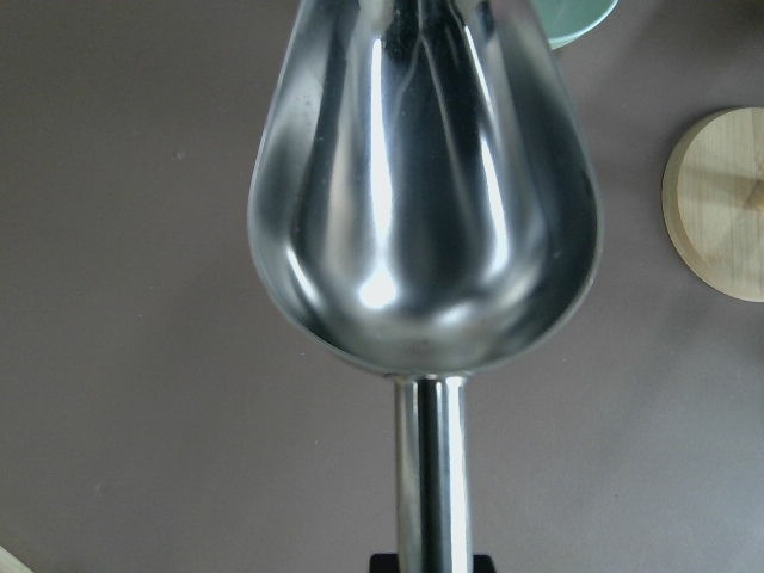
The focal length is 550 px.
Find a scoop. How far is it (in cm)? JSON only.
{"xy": [424, 179], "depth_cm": 14.2}
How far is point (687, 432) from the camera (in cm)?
40.3
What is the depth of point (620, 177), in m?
0.419
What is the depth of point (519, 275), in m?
0.145
